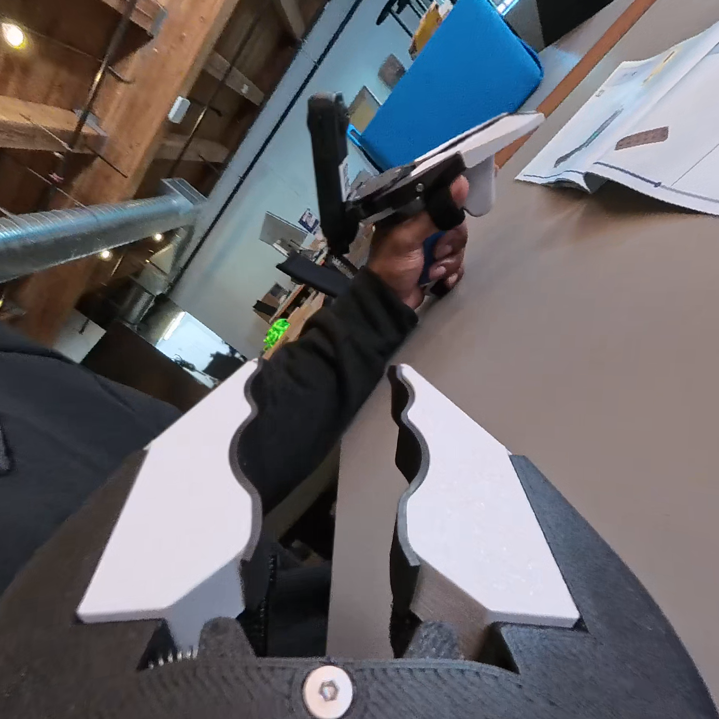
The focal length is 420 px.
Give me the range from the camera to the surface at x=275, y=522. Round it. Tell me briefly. 44 cm from the camera.
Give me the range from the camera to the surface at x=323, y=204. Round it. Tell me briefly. 40 cm from the camera.
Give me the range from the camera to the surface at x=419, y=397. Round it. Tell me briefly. 12 cm from the camera.
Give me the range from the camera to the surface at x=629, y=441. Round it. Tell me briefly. 16 cm from the camera.
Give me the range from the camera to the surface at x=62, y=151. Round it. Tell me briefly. 380 cm from the camera.
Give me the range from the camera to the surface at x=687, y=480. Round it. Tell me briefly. 14 cm from the camera.
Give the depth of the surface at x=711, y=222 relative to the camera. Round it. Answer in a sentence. Its depth is about 22 cm.
